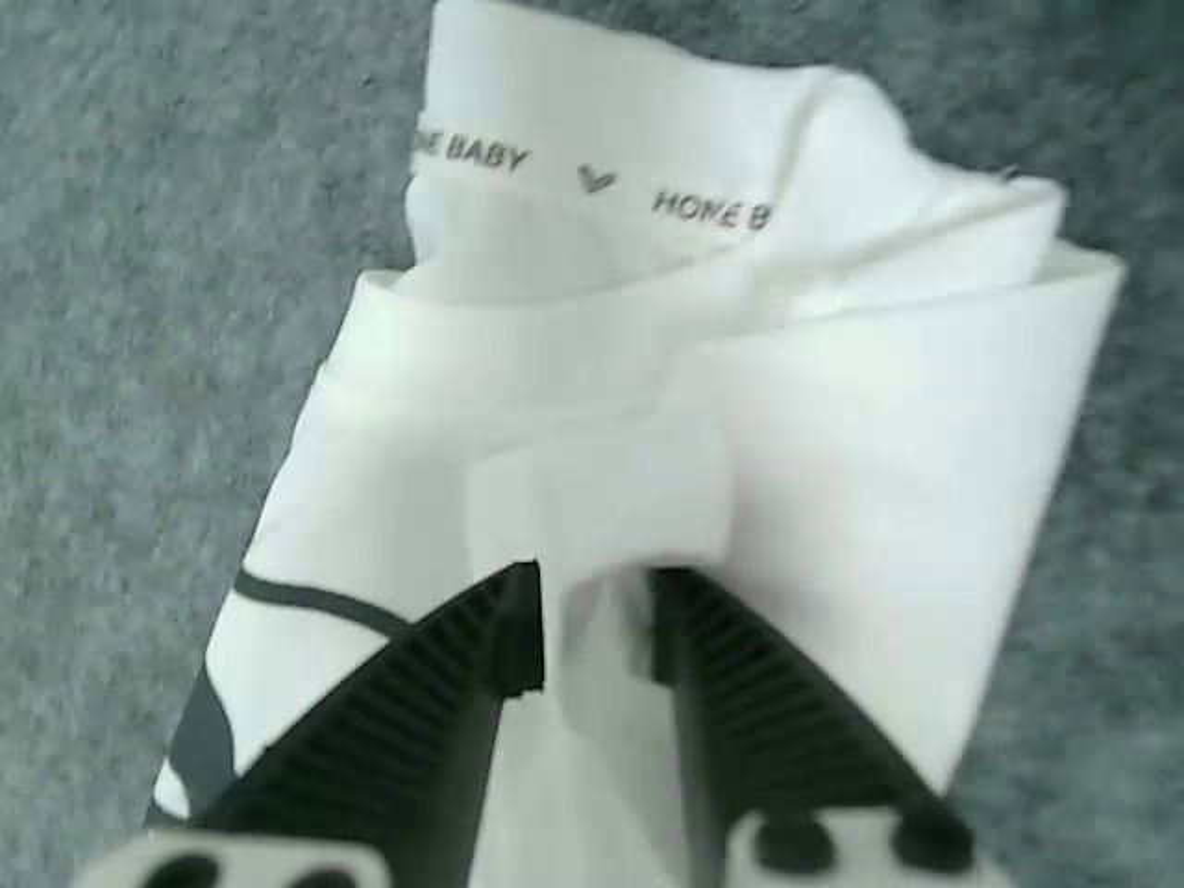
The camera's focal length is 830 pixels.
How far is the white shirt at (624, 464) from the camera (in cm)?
13.4
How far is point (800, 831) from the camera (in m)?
0.073
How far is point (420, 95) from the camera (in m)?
0.170
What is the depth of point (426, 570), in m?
0.144
